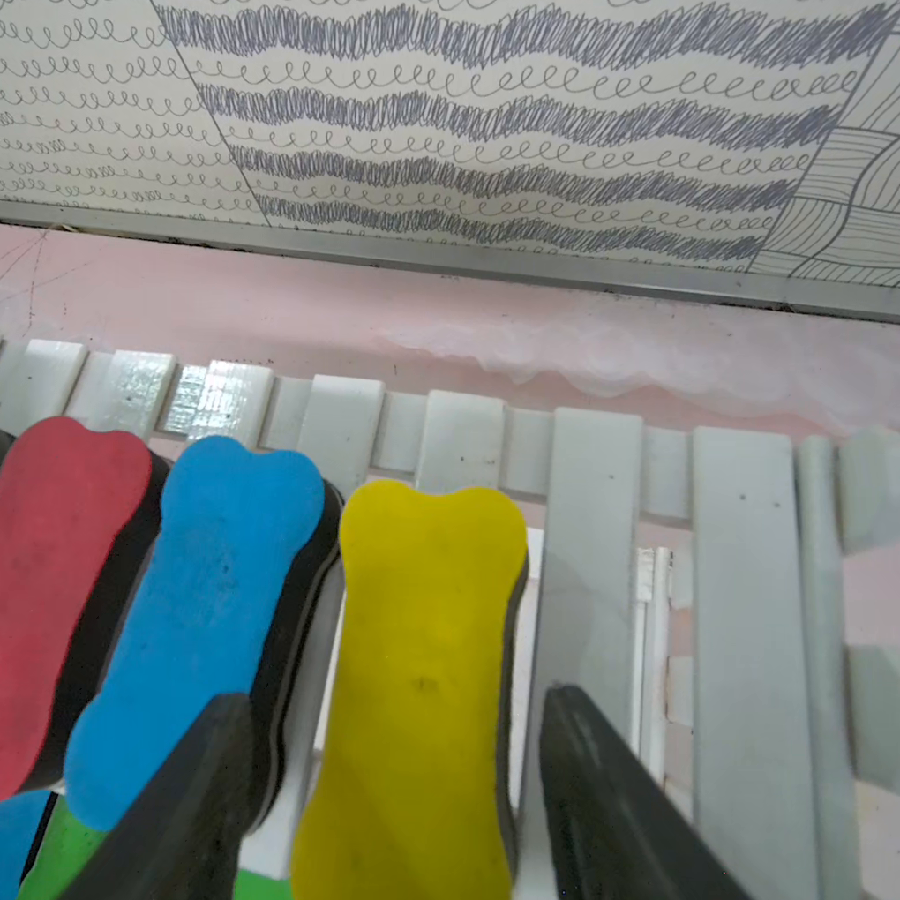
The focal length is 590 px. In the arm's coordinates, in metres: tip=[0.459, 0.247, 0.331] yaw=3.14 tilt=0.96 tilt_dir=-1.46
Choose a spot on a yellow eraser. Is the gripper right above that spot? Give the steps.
Yellow eraser: pixel (431, 597)
Going straight down, the gripper lands at: (400, 721)
Offset right in the image ≈ 0.006 m
Offset up in the image ≈ 0.019 m
Image right, in the arm's axes = (cos(yaw), sin(yaw)) = (cos(3.14), sin(3.14)) = (-1.000, 0.002)
Image up, in the arm's axes = (-sin(yaw), cos(yaw)) = (-0.002, -1.000)
Move = offset right × image right + offset up × image up = 0.006 × (-1.000, 0.002) + 0.019 × (-0.002, -1.000) = (-0.006, -0.019) m
New position = tip + move = (0.459, 0.247) + (-0.006, -0.019) = (0.453, 0.228) m
Distance to move = √((-0.006)² + (-0.019)²) = 0.01992 m
Lined up (within 0.02 m)? 0.01992 < 0.02, so yes
